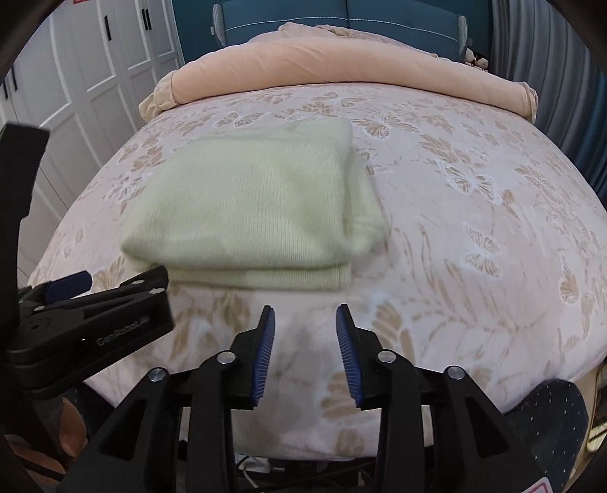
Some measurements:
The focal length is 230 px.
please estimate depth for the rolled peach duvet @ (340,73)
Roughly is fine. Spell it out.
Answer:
fifty-three centimetres
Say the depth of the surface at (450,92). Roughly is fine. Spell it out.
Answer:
forty-seven centimetres
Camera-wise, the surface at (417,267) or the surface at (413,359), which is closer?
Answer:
the surface at (413,359)
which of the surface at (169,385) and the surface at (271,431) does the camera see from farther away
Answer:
the surface at (271,431)
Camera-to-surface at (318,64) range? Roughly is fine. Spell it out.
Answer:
fifty-three centimetres
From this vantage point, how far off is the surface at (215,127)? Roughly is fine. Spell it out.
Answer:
thirty-eight centimetres
